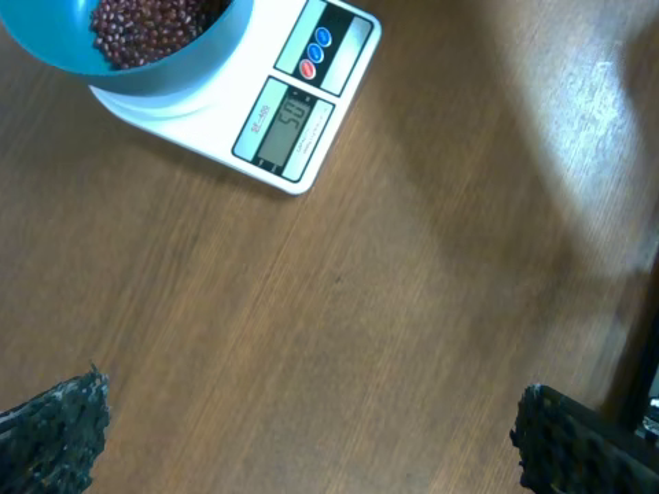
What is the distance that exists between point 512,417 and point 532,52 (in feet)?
0.900

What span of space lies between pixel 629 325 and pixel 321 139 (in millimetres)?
254

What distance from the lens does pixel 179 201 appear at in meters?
0.344

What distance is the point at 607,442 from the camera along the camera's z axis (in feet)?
0.236

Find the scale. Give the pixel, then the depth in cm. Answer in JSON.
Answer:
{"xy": [278, 102], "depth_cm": 33.2}

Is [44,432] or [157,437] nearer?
[44,432]

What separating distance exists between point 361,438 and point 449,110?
9.88 inches

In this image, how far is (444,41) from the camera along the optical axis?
1.164 feet

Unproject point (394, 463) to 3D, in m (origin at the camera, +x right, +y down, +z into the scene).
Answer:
(0.045, 0.149, 0.306)

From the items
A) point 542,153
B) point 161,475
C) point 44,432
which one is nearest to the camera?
point 44,432

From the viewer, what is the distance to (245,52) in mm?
330

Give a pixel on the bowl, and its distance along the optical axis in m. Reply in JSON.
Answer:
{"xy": [140, 50], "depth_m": 0.318}

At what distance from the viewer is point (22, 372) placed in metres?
0.328

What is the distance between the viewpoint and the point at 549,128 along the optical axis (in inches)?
13.34

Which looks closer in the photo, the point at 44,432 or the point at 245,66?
the point at 44,432

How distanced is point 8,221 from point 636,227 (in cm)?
48.0

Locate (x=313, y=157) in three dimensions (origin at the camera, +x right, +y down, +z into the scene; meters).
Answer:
(-0.012, -0.066, 0.329)

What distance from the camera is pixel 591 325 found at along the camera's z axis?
314 millimetres

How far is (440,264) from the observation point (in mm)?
326
